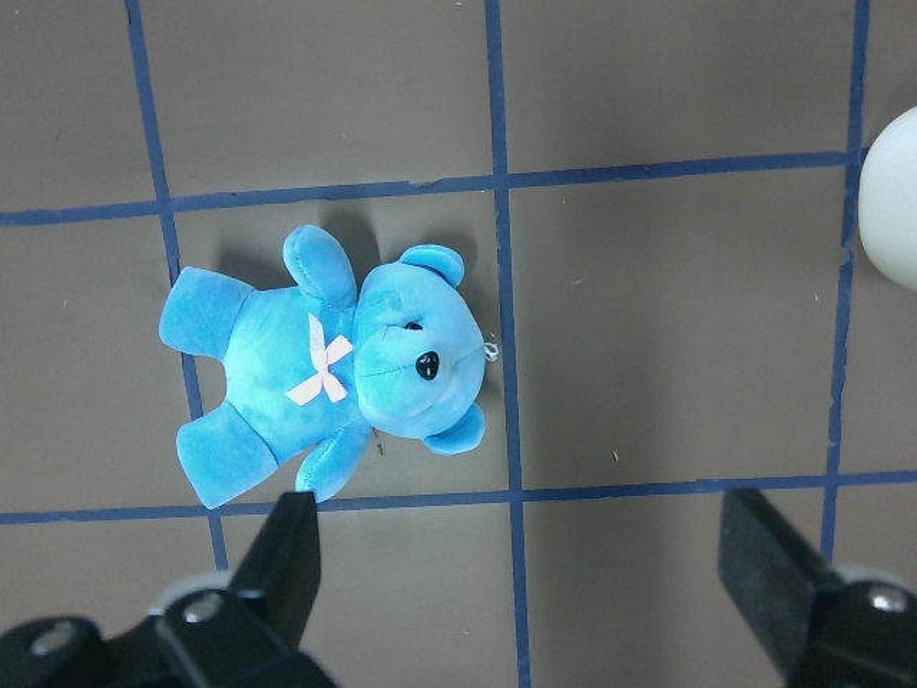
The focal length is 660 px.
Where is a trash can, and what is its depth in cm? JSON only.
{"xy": [896, 201], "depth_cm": 40.6}
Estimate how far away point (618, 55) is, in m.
0.444
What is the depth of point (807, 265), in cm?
46.1
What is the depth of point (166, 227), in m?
0.471
